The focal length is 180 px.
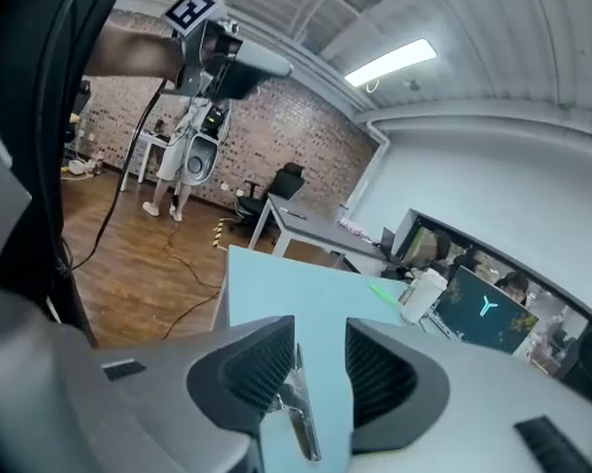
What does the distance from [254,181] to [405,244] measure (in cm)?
241.7

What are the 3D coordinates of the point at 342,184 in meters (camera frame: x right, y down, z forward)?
(0.821, -0.933, 3.007)

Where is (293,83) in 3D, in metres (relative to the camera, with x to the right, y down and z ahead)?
(-0.118, -2.217, 2.082)

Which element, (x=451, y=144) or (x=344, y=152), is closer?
(x=451, y=144)

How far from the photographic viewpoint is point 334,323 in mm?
403

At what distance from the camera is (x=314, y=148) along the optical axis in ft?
8.573

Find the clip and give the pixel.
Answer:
(297, 408)

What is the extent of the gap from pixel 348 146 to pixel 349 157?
0.187 m

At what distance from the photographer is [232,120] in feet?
7.042

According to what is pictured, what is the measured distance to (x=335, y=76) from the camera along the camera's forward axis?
1.758 meters

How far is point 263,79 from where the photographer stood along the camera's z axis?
0.188 m

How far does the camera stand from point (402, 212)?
7.025ft

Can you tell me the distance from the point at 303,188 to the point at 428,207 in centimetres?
190.6

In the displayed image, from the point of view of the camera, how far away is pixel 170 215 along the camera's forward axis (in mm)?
1907

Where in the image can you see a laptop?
(484,310)

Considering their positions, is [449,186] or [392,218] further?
[392,218]

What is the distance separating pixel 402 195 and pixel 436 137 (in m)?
1.002

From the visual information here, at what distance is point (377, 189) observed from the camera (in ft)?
8.470

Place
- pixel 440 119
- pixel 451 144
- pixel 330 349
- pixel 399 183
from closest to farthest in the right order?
pixel 330 349 < pixel 440 119 < pixel 451 144 < pixel 399 183
